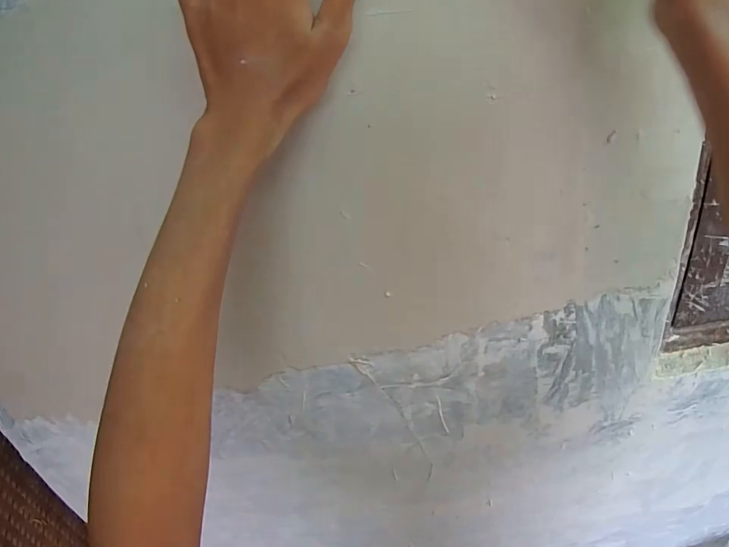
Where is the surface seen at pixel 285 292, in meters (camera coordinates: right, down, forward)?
(-0.064, 0.015, 0.371)

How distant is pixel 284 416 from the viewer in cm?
46.0

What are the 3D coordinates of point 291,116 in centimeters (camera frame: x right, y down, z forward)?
(-4.4, -8.7, 25.0)

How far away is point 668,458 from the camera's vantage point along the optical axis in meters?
0.495

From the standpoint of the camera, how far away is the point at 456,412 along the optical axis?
0.441 metres

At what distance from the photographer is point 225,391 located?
442 mm

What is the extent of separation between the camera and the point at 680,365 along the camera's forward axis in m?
0.410

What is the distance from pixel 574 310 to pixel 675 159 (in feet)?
0.512

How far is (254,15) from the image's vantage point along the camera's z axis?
0.218 m

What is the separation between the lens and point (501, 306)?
14.60 inches

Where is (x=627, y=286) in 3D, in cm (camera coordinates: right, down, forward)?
(22.3, 1.0, 35.2)

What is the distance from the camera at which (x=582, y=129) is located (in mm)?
286

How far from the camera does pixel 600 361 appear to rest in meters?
0.395
